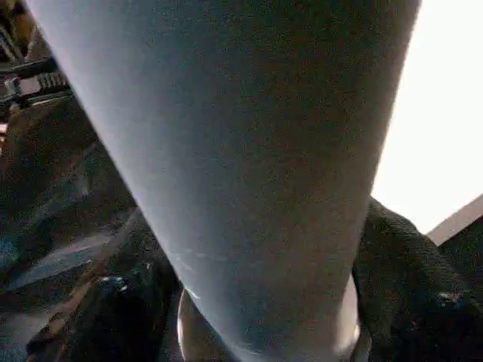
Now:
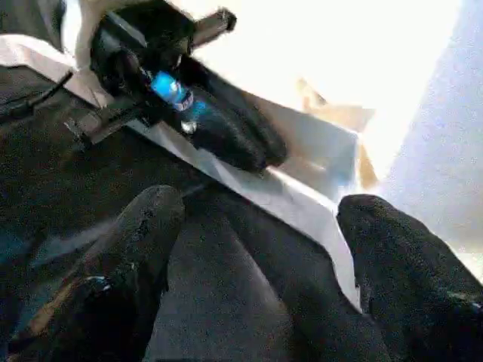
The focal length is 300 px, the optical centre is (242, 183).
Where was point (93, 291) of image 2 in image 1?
on the gripper
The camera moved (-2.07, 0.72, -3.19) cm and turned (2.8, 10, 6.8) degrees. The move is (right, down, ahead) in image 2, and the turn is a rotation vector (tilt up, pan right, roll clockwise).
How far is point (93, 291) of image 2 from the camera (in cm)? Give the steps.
Match in image 1: it moves with the camera, so can't triangulate
Depth by eye ~ 5.7 cm
